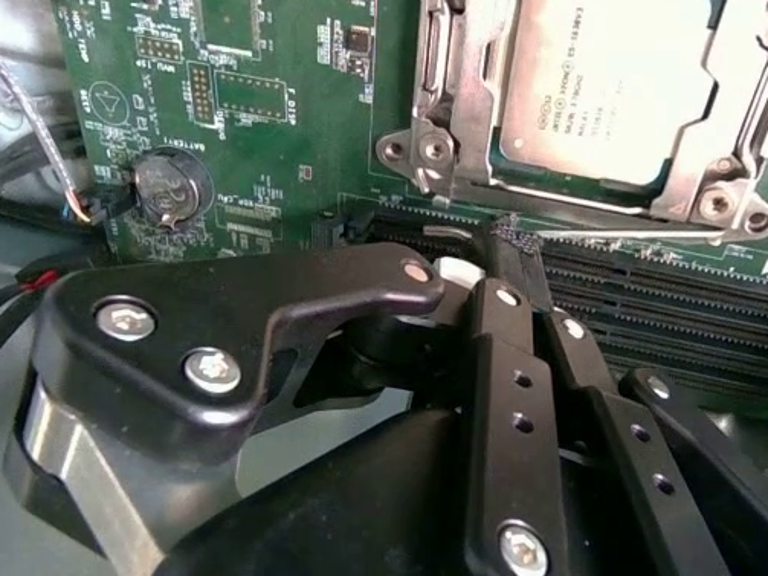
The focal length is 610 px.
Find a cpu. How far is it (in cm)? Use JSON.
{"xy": [603, 72], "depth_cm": 13.1}
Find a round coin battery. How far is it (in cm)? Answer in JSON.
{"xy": [168, 184], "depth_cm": 17.4}
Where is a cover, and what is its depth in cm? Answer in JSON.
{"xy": [735, 129], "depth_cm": 13.4}
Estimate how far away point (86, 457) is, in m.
0.069
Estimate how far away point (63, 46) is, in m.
0.164
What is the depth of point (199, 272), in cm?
8.6
